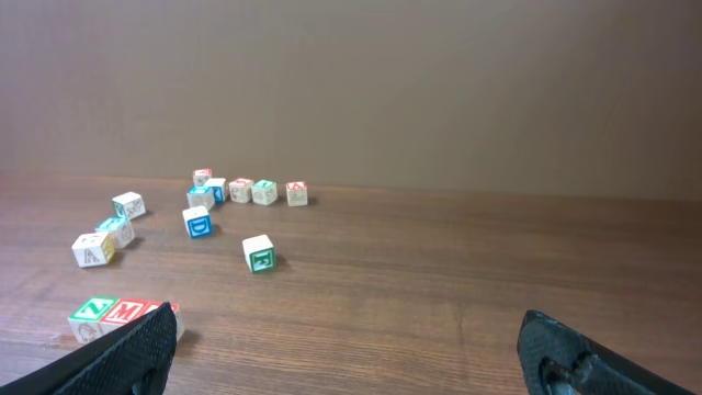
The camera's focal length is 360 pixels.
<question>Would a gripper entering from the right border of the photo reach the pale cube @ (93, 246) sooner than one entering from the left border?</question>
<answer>no</answer>
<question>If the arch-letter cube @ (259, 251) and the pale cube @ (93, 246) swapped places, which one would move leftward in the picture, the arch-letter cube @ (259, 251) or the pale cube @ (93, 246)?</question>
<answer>the arch-letter cube</answer>
